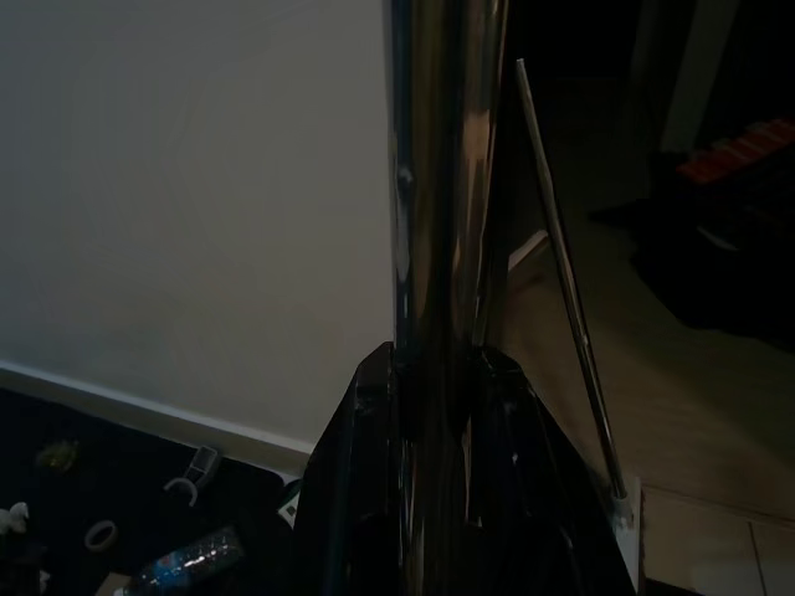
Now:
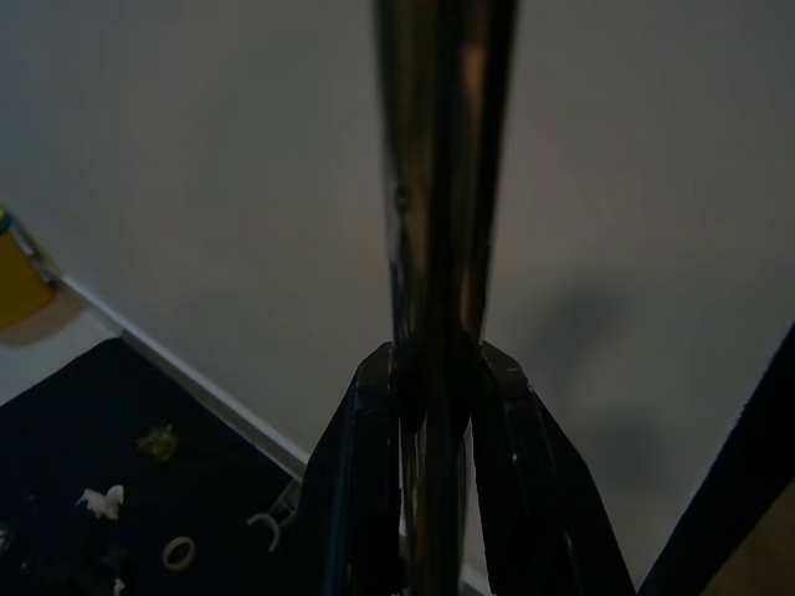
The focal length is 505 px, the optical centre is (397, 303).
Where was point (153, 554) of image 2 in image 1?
[73, 543]
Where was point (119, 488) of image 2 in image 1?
[22, 504]
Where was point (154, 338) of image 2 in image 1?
[31, 366]
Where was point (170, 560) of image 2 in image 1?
[93, 543]
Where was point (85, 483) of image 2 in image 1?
out of view
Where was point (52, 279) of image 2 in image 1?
out of view
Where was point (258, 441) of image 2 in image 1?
[159, 426]
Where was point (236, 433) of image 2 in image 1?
[135, 429]
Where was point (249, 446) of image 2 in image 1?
[150, 435]
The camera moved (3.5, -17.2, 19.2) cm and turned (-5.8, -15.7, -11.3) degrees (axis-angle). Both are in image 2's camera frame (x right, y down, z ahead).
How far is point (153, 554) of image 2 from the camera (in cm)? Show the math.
Match in image 1: (73, 543)
Lens distortion: small
With the camera's turn undone = (73, 543) rotated by (5.8, 15.7, 11.3) degrees = (221, 413)
Parallax in y = 413 − 554 = -141 px
Pixels from centre = 413 − 303 = 110 px
Depth = (focal length × move down − pixels from centre × move ahead) ÷ parallax = (505 × (-17.2) − 110 × 19.2) ÷ (-141) = (-8686 − 2112) ÷ (-141) = -10798 ÷ (-141) = 76.6 cm
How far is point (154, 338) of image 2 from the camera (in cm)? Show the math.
Match in image 1: (31, 366)
Lens distortion: small
With the camera's turn undone = (31, 366) rotated by (5.8, 15.7, 11.3) degrees = (211, 259)
Parallax in y = 259 − 338 = -79 px
Pixels from centre = 259 − 303 = -44 px
Depth = (focal length × move down − pixels from centre × move ahead) ÷ parallax = (505 × (-17.2) − (-44) × 19.2) ÷ (-79) = (-8686 − (-844.8)) ÷ (-79) = -7841.2 ÷ (-79) = 99.3 cm
